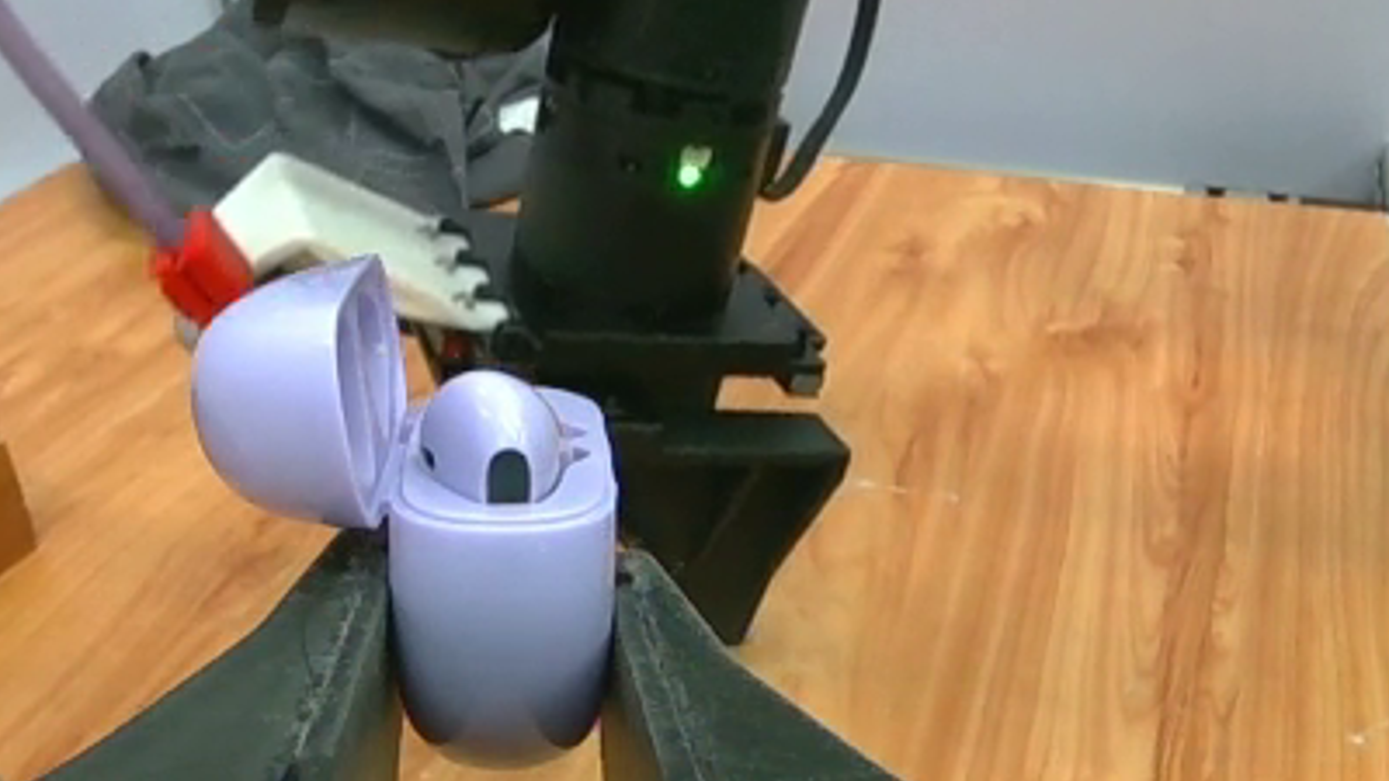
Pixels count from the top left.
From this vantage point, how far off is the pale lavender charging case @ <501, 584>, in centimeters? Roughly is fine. about 11 cm
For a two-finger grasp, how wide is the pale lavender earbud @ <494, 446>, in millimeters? about 13 mm
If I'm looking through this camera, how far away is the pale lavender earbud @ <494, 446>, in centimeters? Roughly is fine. about 12 cm
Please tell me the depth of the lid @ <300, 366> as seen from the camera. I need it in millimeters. about 113 mm
